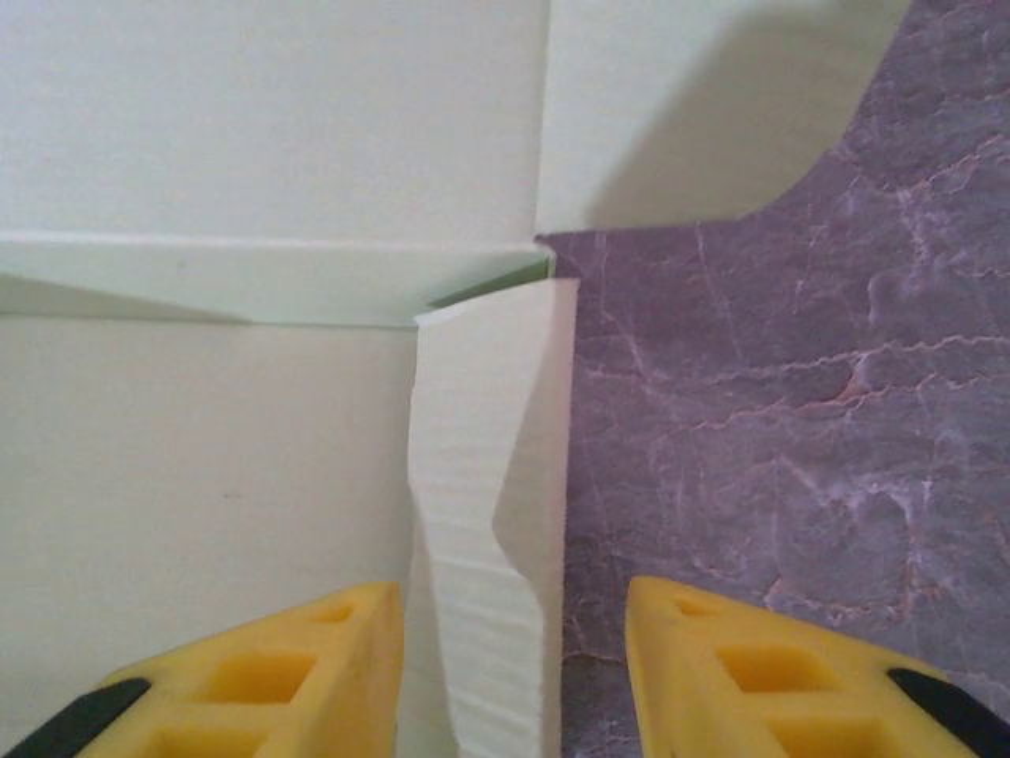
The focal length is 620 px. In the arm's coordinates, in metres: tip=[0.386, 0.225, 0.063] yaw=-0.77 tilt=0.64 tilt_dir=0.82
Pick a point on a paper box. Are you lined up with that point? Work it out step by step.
Paper box: pixel (286, 324)
Where the gripper would land if lowered straight down: (514, 599)
Offset right in the picture ≈ -0.054 m
Offset up in the picture ≈ 0.056 m
Picture right, in the arm's axes = (cos(yaw), sin(yaw)) = (cos(-0.77), sin(-0.77)) = (0.718, -0.696)
Picture up, in the arm's axes = (-sin(yaw), cos(yaw)) = (0.696, 0.718)
Move = offset right × picture right + offset up × picture up = -0.054 × (0.718, -0.696) + 0.056 × (0.696, 0.718) = (0.000, 0.078) m
Target = tip + move = (0.386, 0.225) + (0.000, 0.078) = (0.386, 0.303) m
Distance to move = √(0.000² + 0.078²) = 0.078 m
Lined up (within 0.02 m)? 0.078 ≥ 0.02, so no
